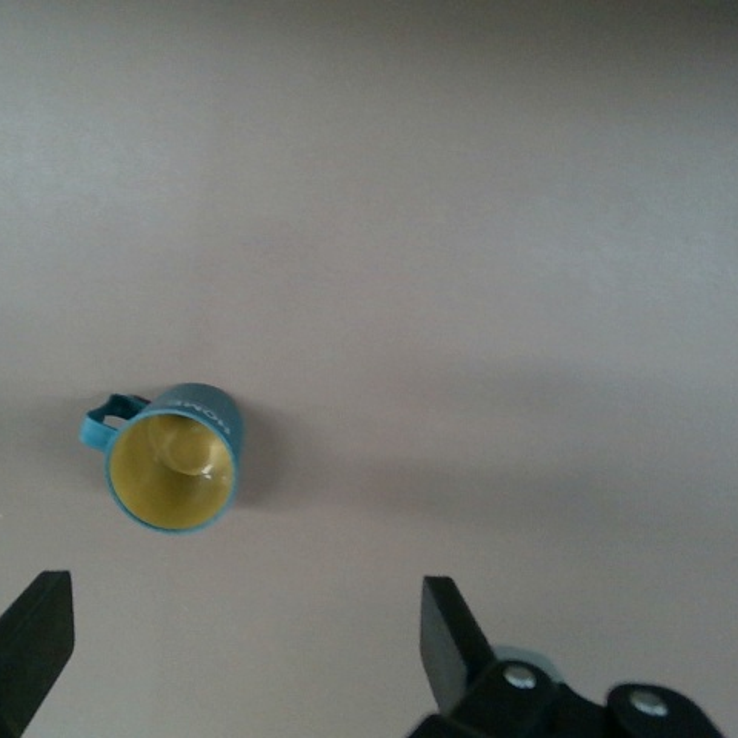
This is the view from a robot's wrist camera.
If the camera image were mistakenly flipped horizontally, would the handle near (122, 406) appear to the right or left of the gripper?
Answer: right
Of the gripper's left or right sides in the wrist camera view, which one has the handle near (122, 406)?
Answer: left
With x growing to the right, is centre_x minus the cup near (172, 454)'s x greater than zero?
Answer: yes
